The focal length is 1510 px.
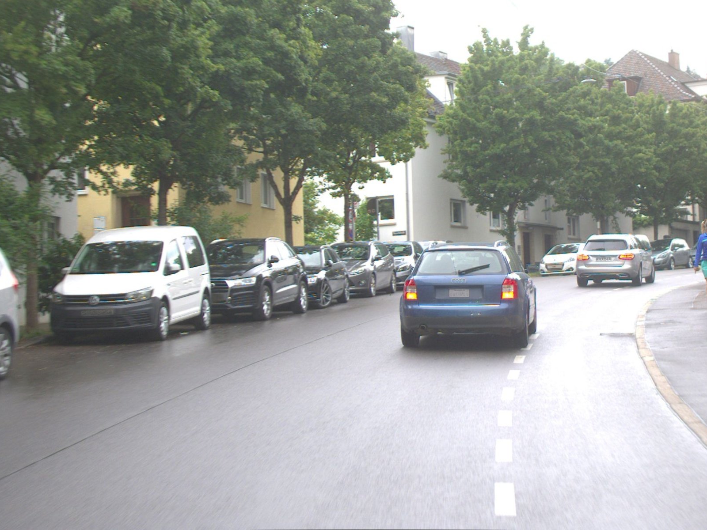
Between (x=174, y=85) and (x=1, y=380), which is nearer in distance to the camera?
(x=1, y=380)

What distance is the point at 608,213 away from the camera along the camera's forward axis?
74.8 m

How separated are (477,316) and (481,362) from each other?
4.14 ft

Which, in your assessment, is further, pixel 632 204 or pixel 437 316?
pixel 632 204

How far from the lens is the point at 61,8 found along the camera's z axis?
25.2m

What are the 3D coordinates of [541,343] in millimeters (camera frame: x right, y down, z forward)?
(2640, 1092, 21230)

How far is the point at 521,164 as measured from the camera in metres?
65.6

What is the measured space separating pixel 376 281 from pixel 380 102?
487 centimetres

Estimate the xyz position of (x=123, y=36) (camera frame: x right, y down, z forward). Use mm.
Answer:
(-4277, -4213, 28178)

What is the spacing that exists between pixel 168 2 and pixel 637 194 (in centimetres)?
5547

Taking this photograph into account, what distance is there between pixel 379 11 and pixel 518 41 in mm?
25143

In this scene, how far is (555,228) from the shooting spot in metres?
76.1

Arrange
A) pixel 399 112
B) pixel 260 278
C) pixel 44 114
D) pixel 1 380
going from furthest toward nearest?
pixel 399 112 → pixel 260 278 → pixel 44 114 → pixel 1 380

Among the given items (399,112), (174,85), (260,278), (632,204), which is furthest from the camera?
(632,204)

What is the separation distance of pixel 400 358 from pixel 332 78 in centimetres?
2328

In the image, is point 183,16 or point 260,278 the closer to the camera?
point 183,16

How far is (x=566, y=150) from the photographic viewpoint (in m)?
64.0

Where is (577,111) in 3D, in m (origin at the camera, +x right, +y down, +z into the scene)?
(9.37, -6.36, 63.20)

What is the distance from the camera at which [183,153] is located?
31.2 meters

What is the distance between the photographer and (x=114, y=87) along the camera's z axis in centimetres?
2807

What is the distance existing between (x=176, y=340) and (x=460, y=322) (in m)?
5.52

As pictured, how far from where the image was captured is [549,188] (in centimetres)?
6705

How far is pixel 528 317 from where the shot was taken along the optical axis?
1957 centimetres
